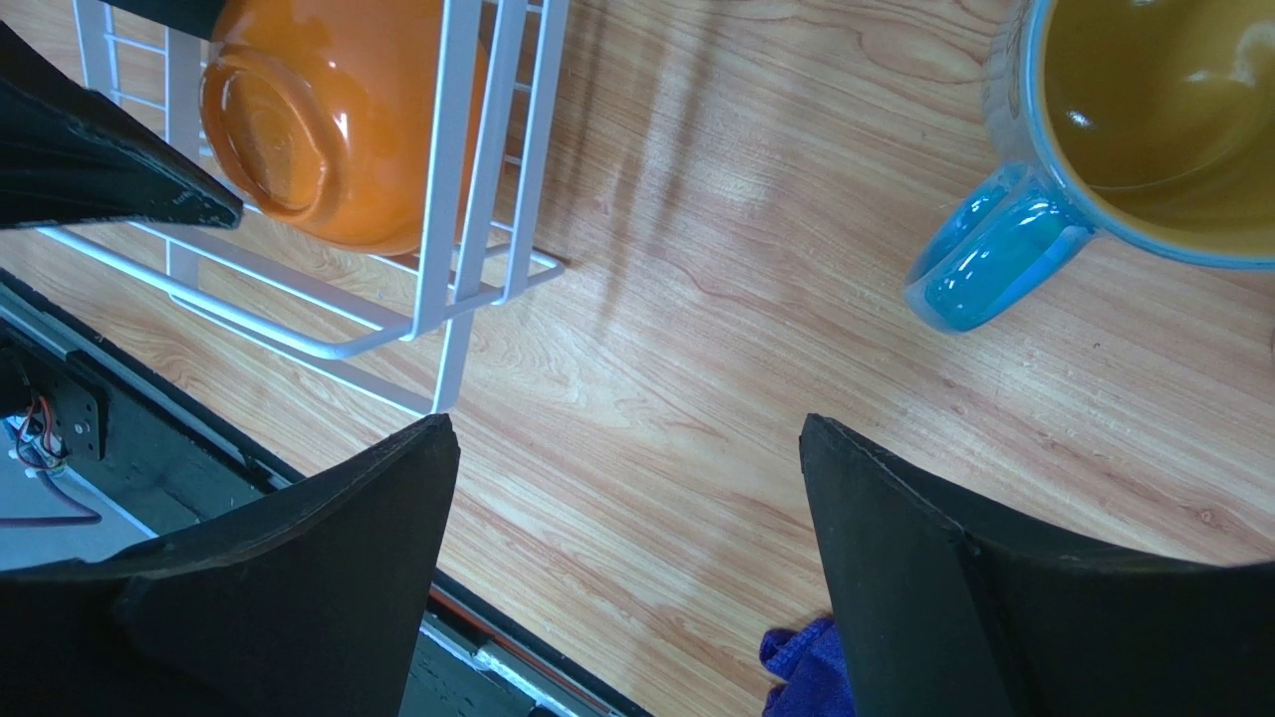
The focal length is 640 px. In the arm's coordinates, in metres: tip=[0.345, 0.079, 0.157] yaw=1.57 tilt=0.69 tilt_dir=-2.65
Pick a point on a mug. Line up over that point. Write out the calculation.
Mug: at (1131, 81)
Spot straight below the gripper: (751, 307)
Gap right in the picture ≈ 0.119 m
Gap up in the picture ≈ 0.082 m
Picture right, in the arm's axes = (cos(yaw), sin(yaw)) = (cos(1.57), sin(1.57)) = (0.001, 1.000)
Picture up, in the arm's axes = (-sin(yaw), cos(yaw)) = (-1.000, 0.001)
Move = gap right × picture right + gap up × picture up = 0.119 × (0.001, 1.000) + 0.082 × (-1.000, 0.001) = (-0.082, 0.119) m
Target = tip + move = (0.345, 0.079) + (-0.082, 0.119) = (0.263, 0.198) m
Length of the move = √((-0.082)² + 0.119²) = 0.145 m
Already lined up (within 0.02 m)? 0.145 ≥ 0.02, so no
